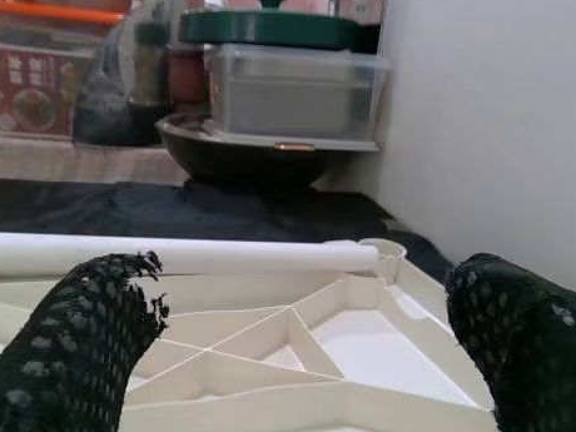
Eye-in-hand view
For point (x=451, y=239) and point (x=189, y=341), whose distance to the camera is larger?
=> The more distant is point (x=451, y=239).
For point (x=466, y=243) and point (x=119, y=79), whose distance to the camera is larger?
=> The more distant is point (x=119, y=79).
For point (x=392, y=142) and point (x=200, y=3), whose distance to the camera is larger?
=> The more distant is point (x=200, y=3).
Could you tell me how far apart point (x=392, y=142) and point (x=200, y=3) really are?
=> ~563 millimeters
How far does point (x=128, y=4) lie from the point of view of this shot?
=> Point (x=128, y=4) sits about 1096 millimeters away.
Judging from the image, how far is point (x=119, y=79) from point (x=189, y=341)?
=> Around 818 millimeters, point to point.
